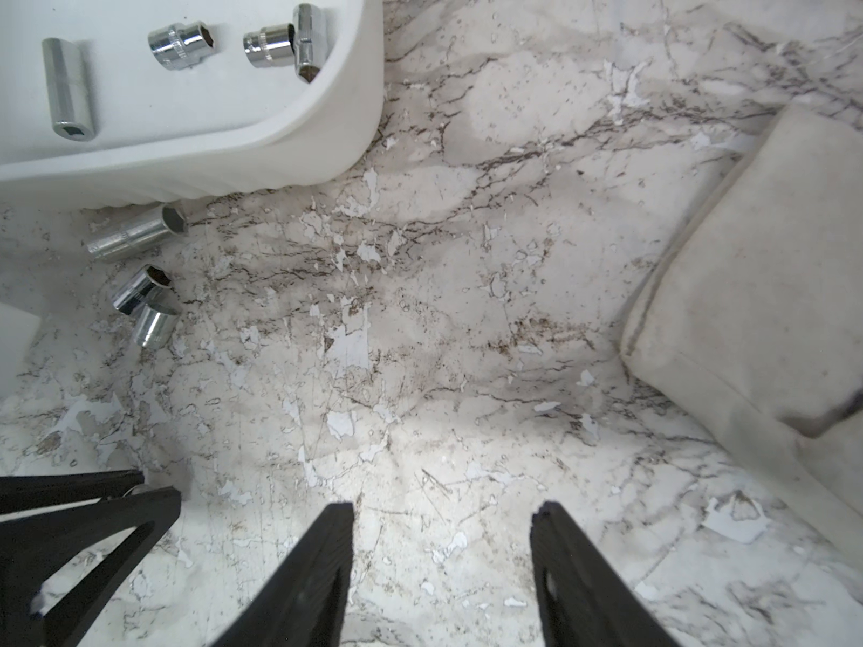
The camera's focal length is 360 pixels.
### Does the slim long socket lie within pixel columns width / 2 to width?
No

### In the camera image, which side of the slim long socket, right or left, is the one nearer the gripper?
Right

